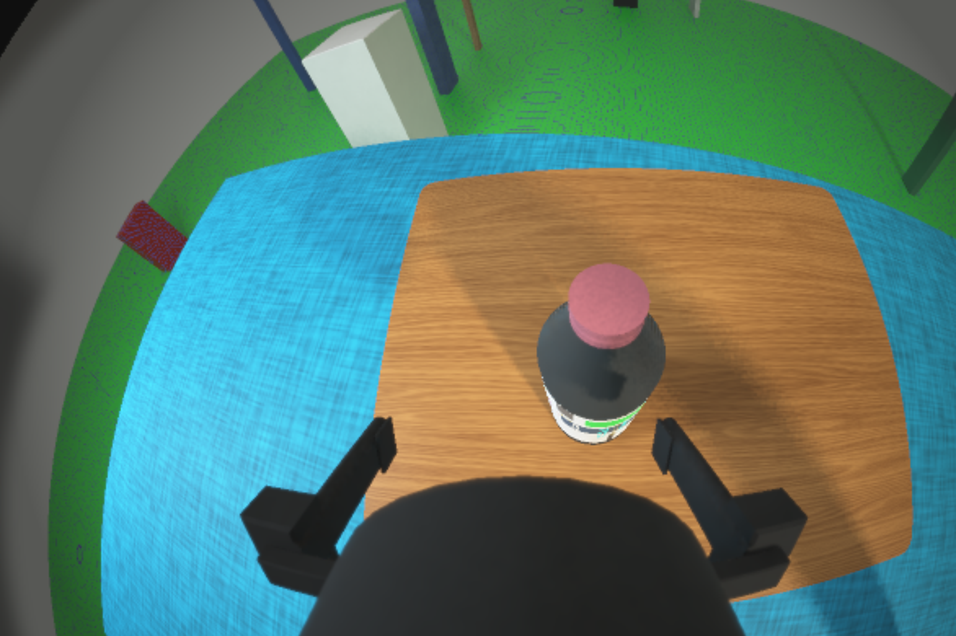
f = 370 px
Ignoring sideways offset, point (483, 271) is ahead of the fingertips along the gripper's pointing direction by 0.238 metres.
To bring the fingertips to the bottle, the gripper must move 0.029 metres right, 0.015 metres up and 0.029 metres forward.
The gripper's remaining advance to be level with point (278, 328) is 0.243 metres.
The remaining forward travel before the fingers are even with point (855, 251) is 0.206 metres.
